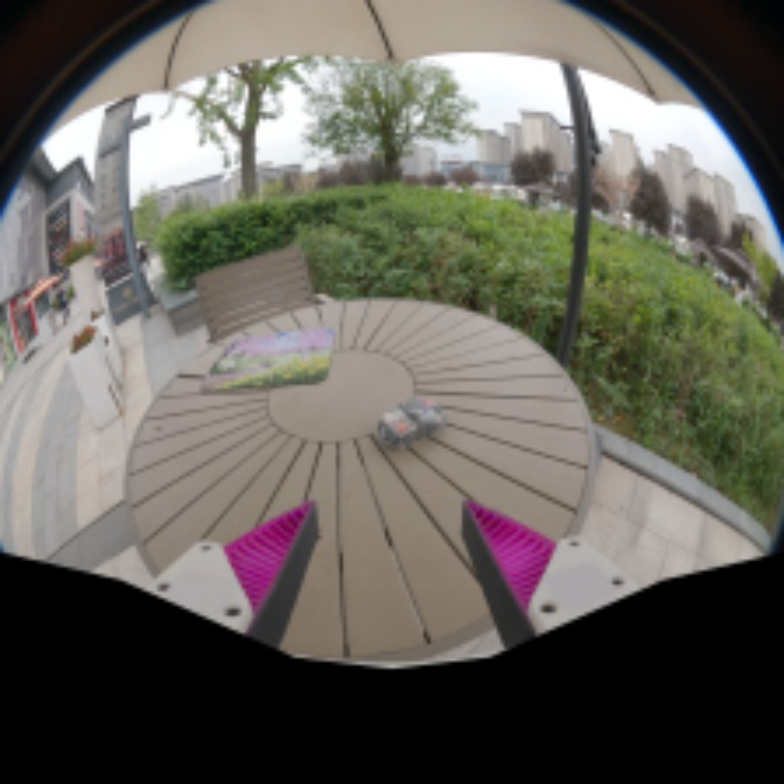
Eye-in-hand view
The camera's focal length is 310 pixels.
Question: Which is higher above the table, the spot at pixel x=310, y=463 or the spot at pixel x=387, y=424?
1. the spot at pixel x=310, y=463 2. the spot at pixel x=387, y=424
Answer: 2

